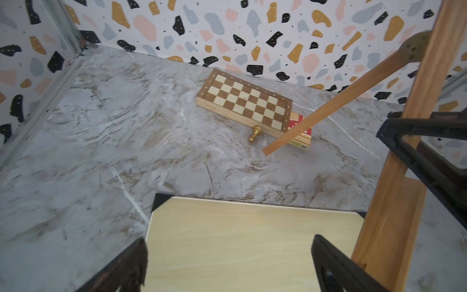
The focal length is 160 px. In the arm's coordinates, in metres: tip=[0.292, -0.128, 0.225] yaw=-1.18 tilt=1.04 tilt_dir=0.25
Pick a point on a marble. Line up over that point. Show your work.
Marble: at (127, 141)
Going straight down, the gripper lands at: (203, 255)
Error right in the picture ≈ -0.171 m
Error up in the picture ≈ 0.189 m
Picture right, in the arm's axes = (cos(yaw), sin(yaw)) = (cos(-1.18), sin(-1.18)) = (0.381, -0.925)
Picture up, in the arm's axes = (-sin(yaw), cos(yaw)) = (0.925, 0.381)
Move = error right × picture right + error up × picture up = -0.171 × (0.381, -0.925) + 0.189 × (0.925, 0.381) = (0.110, 0.230) m
Target = tip + move = (0.292, -0.128) + (0.110, 0.230) = (0.402, 0.102) m
Distance to move = √(0.110² + 0.230²) = 0.255 m
Lined up before the move (within 0.02 m)? 0.255 ≥ 0.02, so no
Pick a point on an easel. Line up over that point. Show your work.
Easel: at (375, 244)
Going straight down, the gripper lands at: (203, 255)
Error right in the picture ≈ 0.144 m
Error up in the picture ≈ 0.002 m
Picture right, in the arm's axes = (cos(yaw), sin(yaw)) = (cos(-1.18), sin(-1.18)) = (0.381, -0.925)
Picture up, in the arm's axes = (-sin(yaw), cos(yaw)) = (0.925, 0.381)
Move = error right × picture right + error up × picture up = 0.144 × (0.381, -0.925) + 0.002 × (0.925, 0.381) = (0.057, -0.132) m
Target = tip + move = (0.292, -0.128) + (0.057, -0.132) = (0.349, -0.260) m
Distance to move = √(0.057² + (-0.132)²) = 0.144 m
Lined up before the move (within 0.02 m)? 0.144 ≥ 0.02, so no
